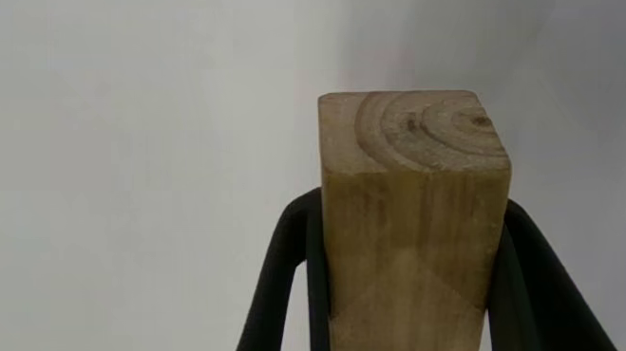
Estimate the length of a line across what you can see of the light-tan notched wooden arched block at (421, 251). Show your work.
Actual size ≈ 2.9 cm
Edge pixels: (326, 255), (497, 249)
Apparent size = sqrt((497 - 326)^2 + (255 - 249)^2) = 171 px
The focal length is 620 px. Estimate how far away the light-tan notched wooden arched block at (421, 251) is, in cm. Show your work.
Depth = focal length * actual size / apparent size = 620 * 2.9 / 171 = 10.5 cm
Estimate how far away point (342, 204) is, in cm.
9.7
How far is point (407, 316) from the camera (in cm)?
11.1
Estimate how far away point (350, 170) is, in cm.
9.5
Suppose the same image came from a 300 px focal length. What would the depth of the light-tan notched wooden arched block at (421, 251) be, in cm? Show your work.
Depth = focal length * actual size / apparent size = 300 * 2.9 / 171 = 5.1 cm
